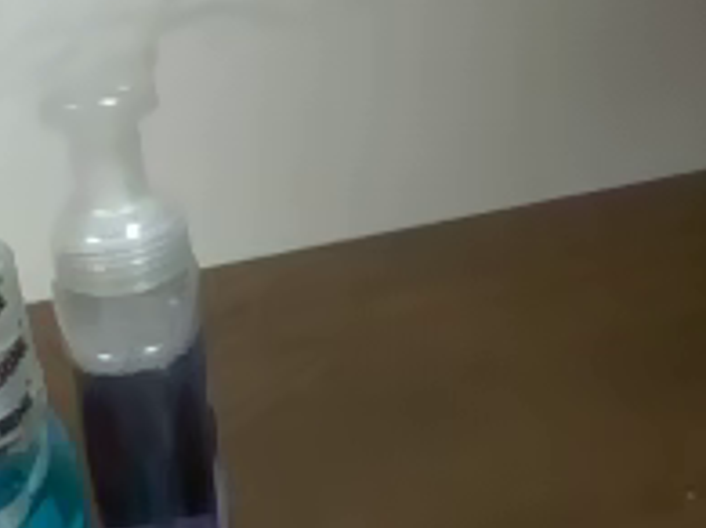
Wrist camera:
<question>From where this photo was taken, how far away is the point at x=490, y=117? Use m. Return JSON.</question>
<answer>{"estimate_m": 0.641}</answer>
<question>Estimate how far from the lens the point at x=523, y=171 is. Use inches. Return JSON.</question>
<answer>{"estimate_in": 25.9}</answer>
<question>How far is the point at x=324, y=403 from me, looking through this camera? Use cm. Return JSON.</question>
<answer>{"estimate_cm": 49.4}</answer>
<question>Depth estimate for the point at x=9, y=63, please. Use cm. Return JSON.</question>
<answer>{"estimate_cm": 56.3}</answer>
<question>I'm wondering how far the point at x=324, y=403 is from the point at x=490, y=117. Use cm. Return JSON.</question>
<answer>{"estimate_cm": 21.3}</answer>
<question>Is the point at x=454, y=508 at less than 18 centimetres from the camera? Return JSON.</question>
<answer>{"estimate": false}</answer>
